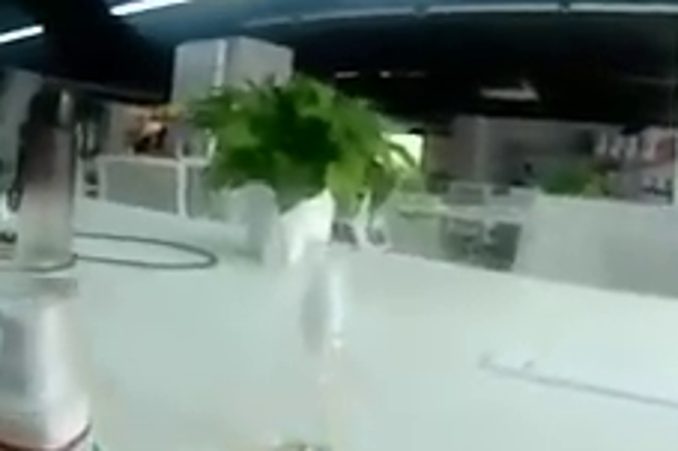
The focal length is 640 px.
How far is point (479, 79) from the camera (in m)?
5.436
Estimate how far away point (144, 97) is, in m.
5.307
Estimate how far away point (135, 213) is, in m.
1.633
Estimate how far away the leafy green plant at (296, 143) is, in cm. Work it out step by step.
Physical size: about 29.7 cm
Opposite edges: (212, 139), (400, 148)
Apparent size = sqrt((400 - 212)^2 + (148 - 139)^2) = 188 px
Depth = focal length * physical size / apparent size = 640 * 29.7 / 188 = 101.1 cm
